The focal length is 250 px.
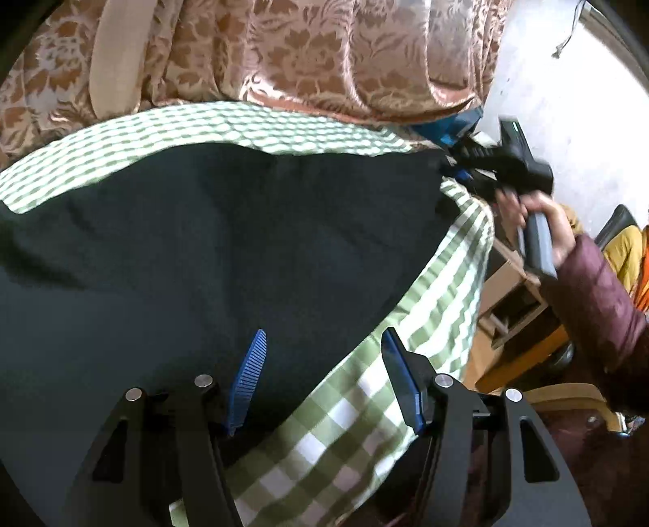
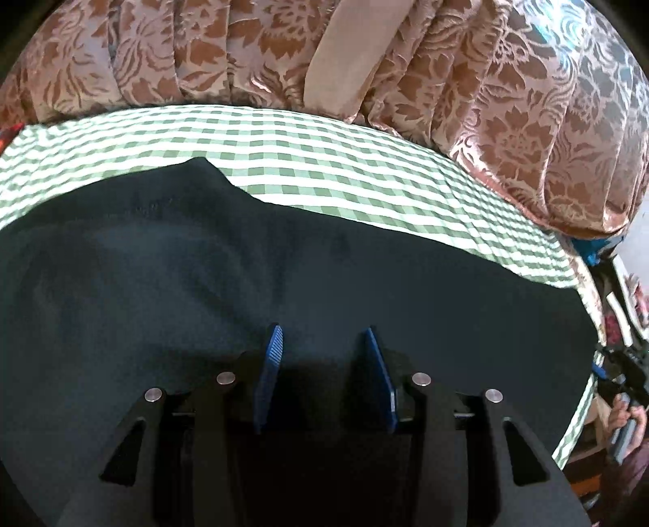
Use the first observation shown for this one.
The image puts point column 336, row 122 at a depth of 51.7 centimetres.
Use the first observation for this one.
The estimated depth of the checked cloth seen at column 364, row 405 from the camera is 13.3 centimetres.
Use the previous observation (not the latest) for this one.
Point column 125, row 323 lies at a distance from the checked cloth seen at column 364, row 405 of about 14.4 centimetres.
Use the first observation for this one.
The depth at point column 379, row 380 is 14.7 centimetres.
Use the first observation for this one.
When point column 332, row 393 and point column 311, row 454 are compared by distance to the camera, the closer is point column 311, row 454.
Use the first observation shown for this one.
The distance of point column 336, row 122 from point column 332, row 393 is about 57.1 centimetres.
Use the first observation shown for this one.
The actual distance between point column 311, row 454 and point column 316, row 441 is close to 0.8 centimetres.
